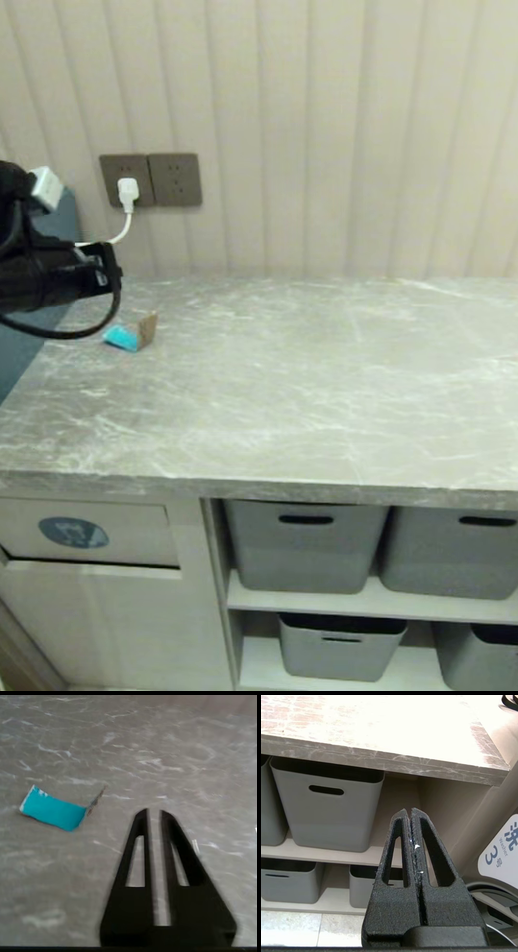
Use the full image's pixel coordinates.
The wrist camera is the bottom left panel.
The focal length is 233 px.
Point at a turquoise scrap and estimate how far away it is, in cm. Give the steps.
Location: (53, 811)
Edge pixels: (20, 807), (92, 809)
Size in the image = √((92 − 20)² + (809 − 807)²) = 72 px
Physical size ≈ 9.0 cm
Distance from the camera = focal length × physical size ÷ size in the image = 233 × 9.0 ÷ 72 = 29.1 cm
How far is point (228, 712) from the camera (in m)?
0.52
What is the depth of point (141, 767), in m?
0.38
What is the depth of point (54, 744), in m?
0.35
